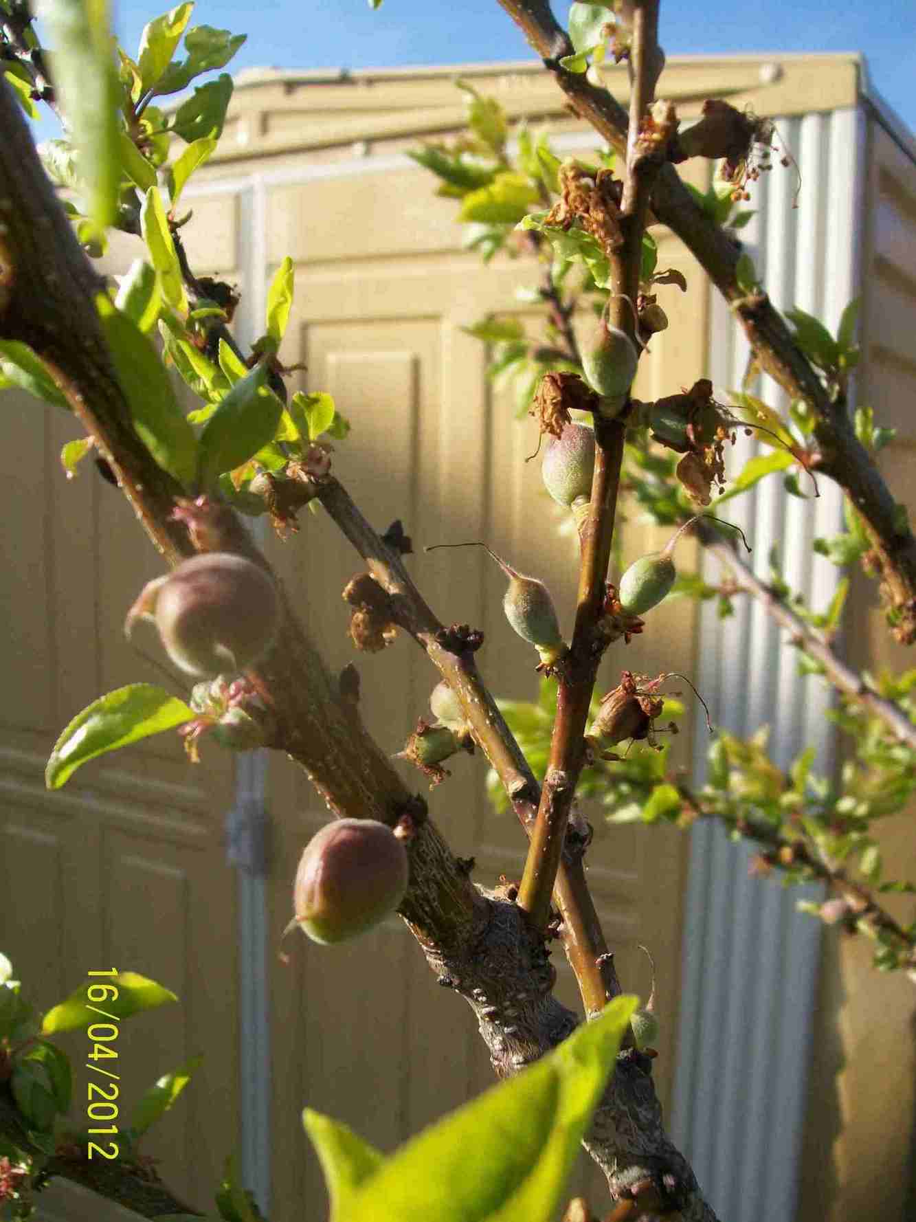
<question>what depth is the green leaf at pixel 148,394 at
Roughly is fine. Reply in plain English.</question>
<answer>It's roughly 0.16 m from the lens.</answer>
<question>Tell me the distance from the viewpoint to the sunlit leaf at pixel 114,727. Roughly is fine. Reply in plain English.</question>
<answer>0.19 m or so.</answer>
<question>Pick the nearer of the surface at 73,312 and the surface at 401,616. Reply in plain English.</question>
<answer>That would be the surface at 73,312.</answer>
